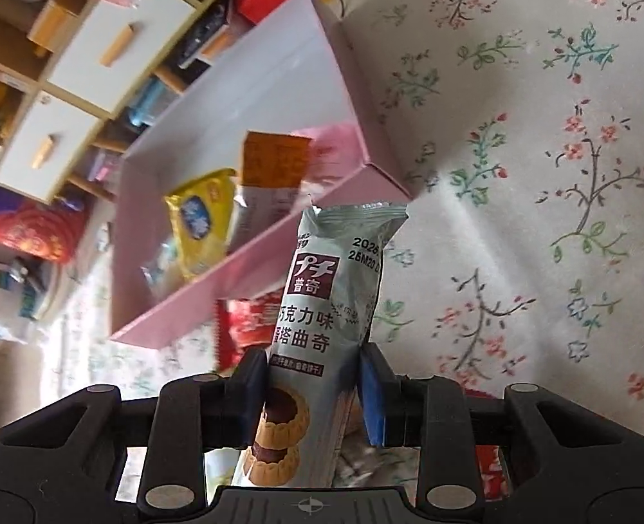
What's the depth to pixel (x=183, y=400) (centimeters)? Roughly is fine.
8
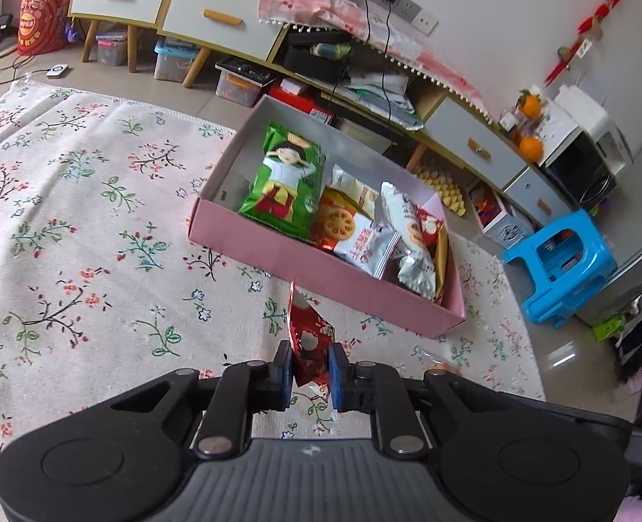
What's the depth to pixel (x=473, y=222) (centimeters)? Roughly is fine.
133
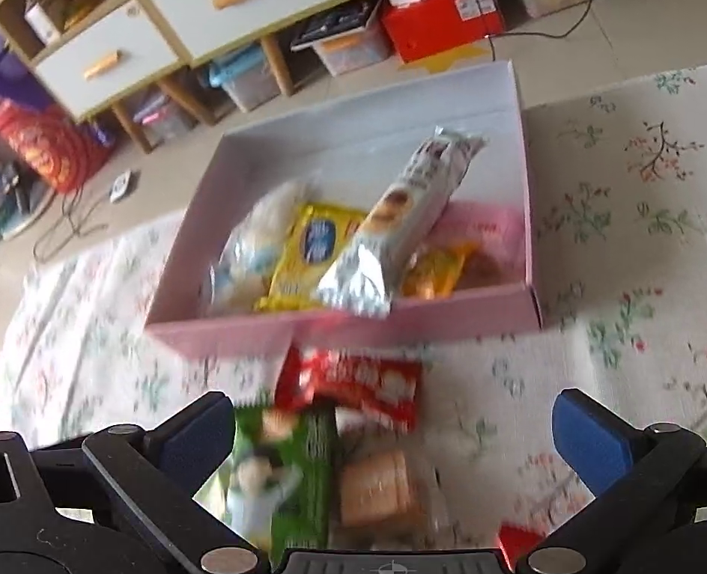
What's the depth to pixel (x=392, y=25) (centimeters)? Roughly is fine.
102
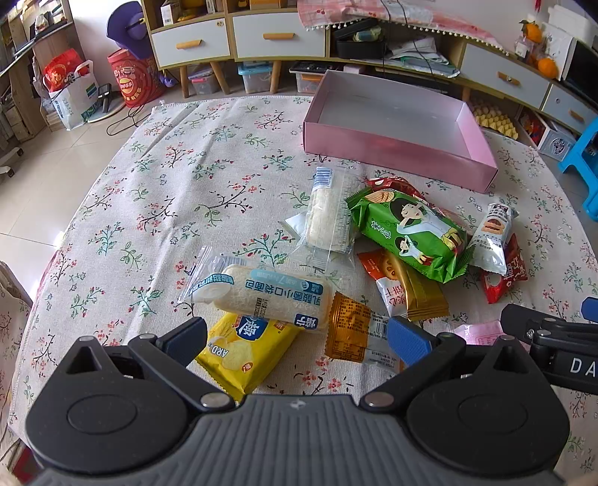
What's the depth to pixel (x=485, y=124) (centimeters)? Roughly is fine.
96
